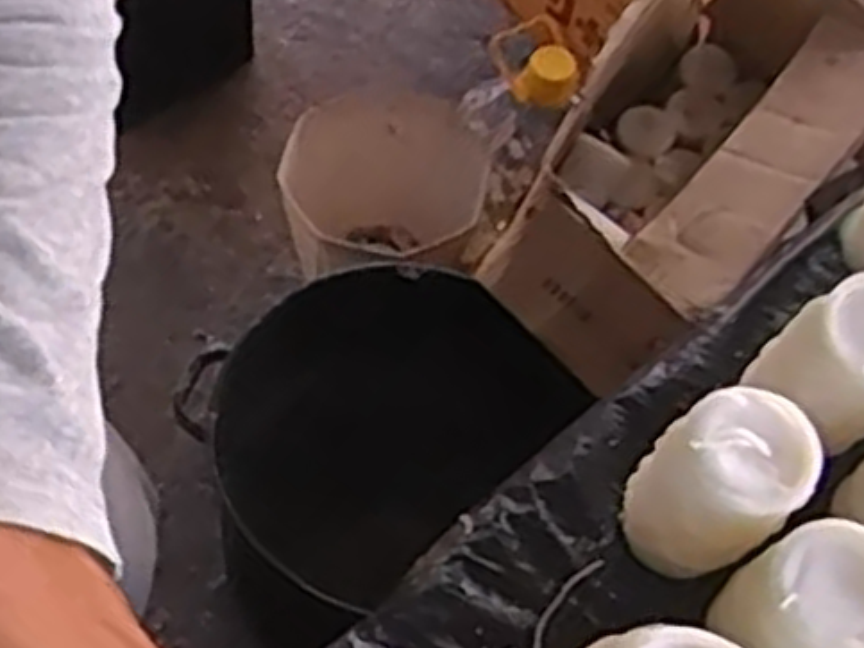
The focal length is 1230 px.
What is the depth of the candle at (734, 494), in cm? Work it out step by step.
Edge pixels: (639, 562), (796, 404)
Real size ≈ 10.5 cm
Size in pixels = √((796 − 639)² + (562 − 404)²) = 223 px
Distance from the camera = focal length × real size / size in pixels = 1230 × 10.5 / 223 = 57.9 cm
